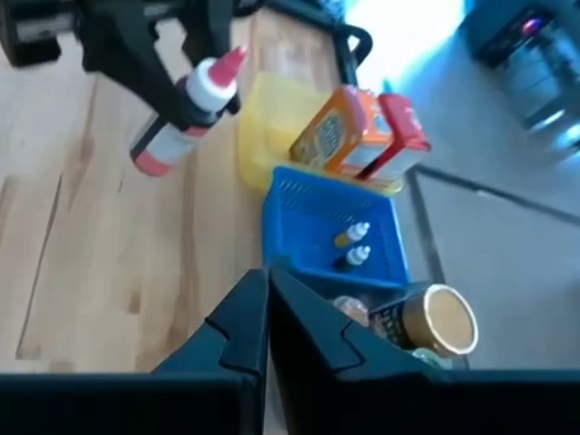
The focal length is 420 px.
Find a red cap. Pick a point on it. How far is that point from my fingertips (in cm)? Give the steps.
Where the fingertips would meet: pixel (277, 291), depth ~ 10.9 cm
Red cap: pixel (222, 72), depth ~ 23.6 cm
Ahead = object depth - fingertip depth = 23.6 - 10.9 = 12.7 cm
Right of the fingertips ~ -1.9 cm
Down from the fingertips ~ -10.3 cm
Straight-line distance = sqrt(ahead**2 + right**2 + down**2) = sqrt(12.7**2 + (-1.9)**2 + (-10.3)**2) = 16.5 cm
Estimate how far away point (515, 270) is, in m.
2.066
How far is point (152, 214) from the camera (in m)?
0.407
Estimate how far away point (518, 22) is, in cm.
281.2
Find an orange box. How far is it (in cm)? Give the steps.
Position in the image: (344, 140)
Edge pixels: (322, 168), (376, 101)
Size in the image = sqrt((376 - 322)**2 + (168 - 101)**2) = 86 px
Actual size ~ 8.7 cm
Distance = focal length * actual size / size in the image = 420 * 8.7 / 86 = 42.5 cm
